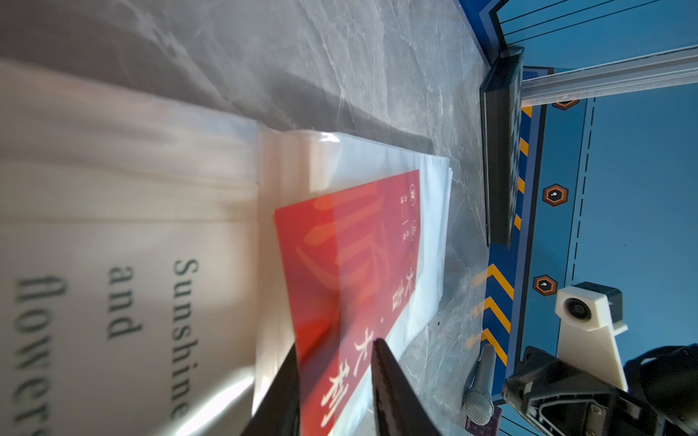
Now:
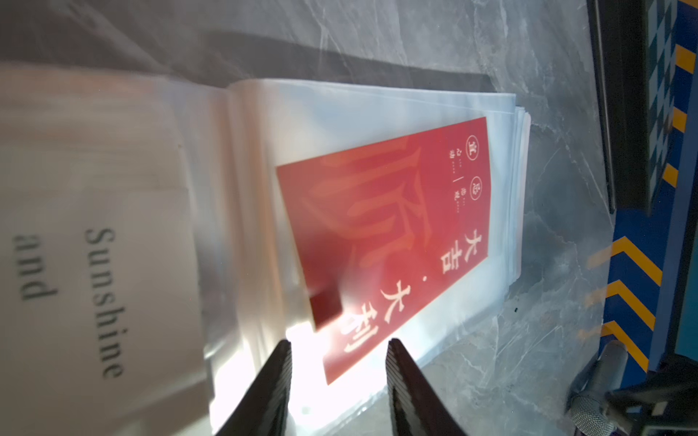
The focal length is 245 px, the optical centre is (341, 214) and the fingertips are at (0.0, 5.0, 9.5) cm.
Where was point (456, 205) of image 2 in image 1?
[403, 245]
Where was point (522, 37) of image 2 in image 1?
[449, 117]
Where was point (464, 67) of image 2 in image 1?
[420, 133]
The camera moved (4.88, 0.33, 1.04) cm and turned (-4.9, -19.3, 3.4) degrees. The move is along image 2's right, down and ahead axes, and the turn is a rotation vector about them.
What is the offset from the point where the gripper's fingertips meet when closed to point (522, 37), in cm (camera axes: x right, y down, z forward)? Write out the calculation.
Same point in image 1: (449, 117)
Lens distortion: small
With the camera's turn undone = (449, 117) rotated by (4.9, 19.3, -3.4) degrees = (570, 52)
Disparity in x = 570 − 522 = 48 px
Pixels from centre = 570 − 341 = 229 px
Depth = (focal length × move right − pixels from centre × move ahead) ÷ disparity = (245 × 4.88 − 229 × 1.04) ÷ 48 = (1195.6 − 238.16) ÷ 48 = 957.44 ÷ 48 = 19.9 cm
Right of the camera ≈ 14.8 cm
Down from the camera ≈ -13.5 cm
From the fingertips = (right, down, depth) − fingertips = (14.8, -13.5, 19.9) − (0.0, 5.0, 9.5) = (14.8, -18.5, 10.4) cm
Between the fingers? no
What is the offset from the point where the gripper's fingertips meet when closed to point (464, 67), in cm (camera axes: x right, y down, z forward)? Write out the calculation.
Same point in image 1: (420, 133)
Lens distortion: small
With the camera's turn undone = (420, 133) rotated by (4.9, 19.3, -3.4) degrees = (525, 82)
Disparity in x = 525 − 464 = 61 px
Pixels from centre = 525 − 341 = 184 px
Depth = (focal length × move right − pixels from centre × move ahead) ÷ disparity = (245 × 4.88 − 184 × 1.04) ÷ 61 = (1195.6 − 191.36) ÷ 61 = 1004.24 ÷ 61 = 16.5 cm
Right of the camera ≈ 8.3 cm
Down from the camera ≈ -9.3 cm
From the fingertips = (right, down, depth) − fingertips = (8.3, -9.3, 16.5) − (0.0, 5.0, 9.5) = (8.3, -14.3, 7.0) cm
Between the fingers? no
